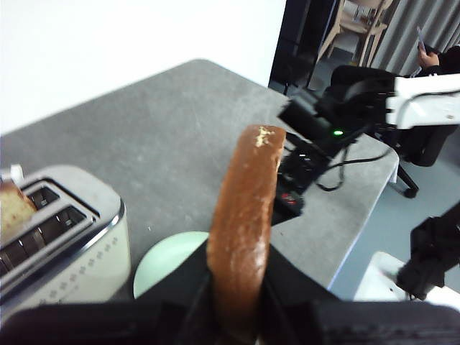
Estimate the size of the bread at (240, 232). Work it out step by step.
Real span ≈ 6.3 cm
Opposite edges: (224, 329), (258, 125)
Span in the image = √((258 − 224)² + (329 − 125)²) = 207 px
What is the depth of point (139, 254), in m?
0.602
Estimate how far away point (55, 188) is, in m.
0.451
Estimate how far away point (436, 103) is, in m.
0.474
